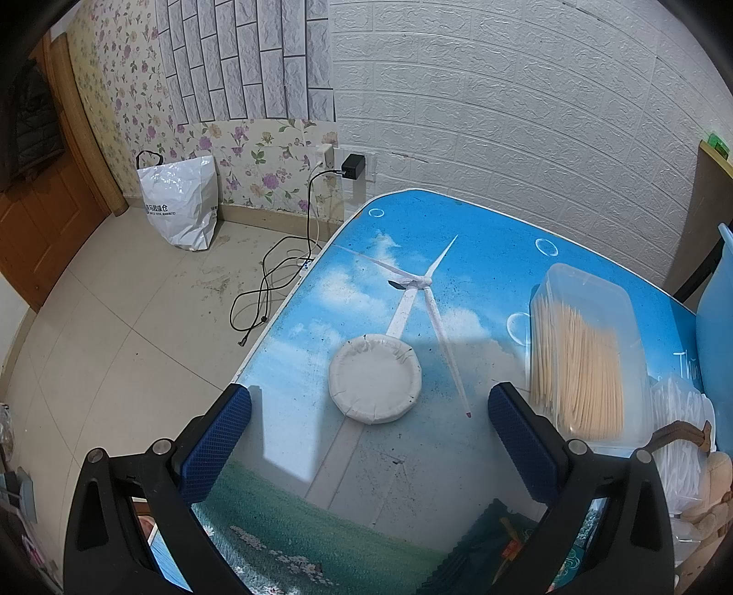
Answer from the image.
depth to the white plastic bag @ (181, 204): 795 millimeters
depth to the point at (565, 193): 506 millimeters
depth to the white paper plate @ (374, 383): 116 millimeters
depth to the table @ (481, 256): 166 millimeters
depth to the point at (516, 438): 80 millimeters
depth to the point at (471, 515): 84 millimeters
